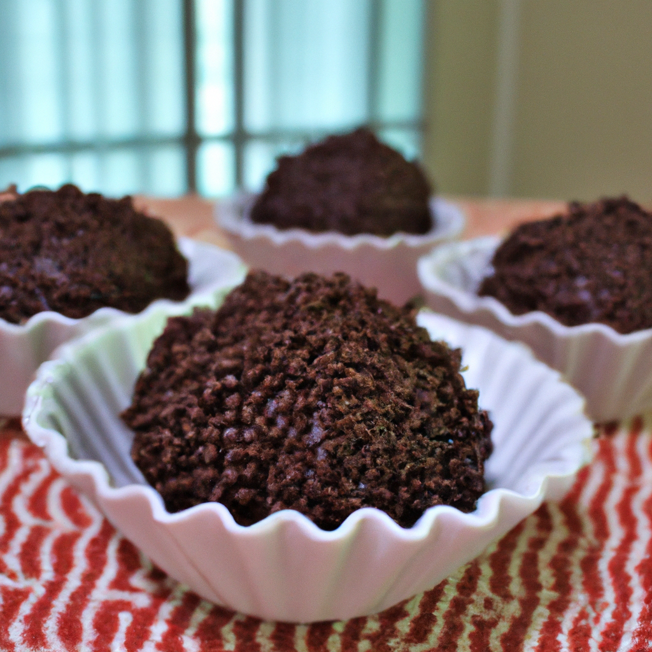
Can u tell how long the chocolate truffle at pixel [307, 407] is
3.5 centimeters.
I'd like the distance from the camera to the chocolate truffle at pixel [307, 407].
11.5 centimeters.
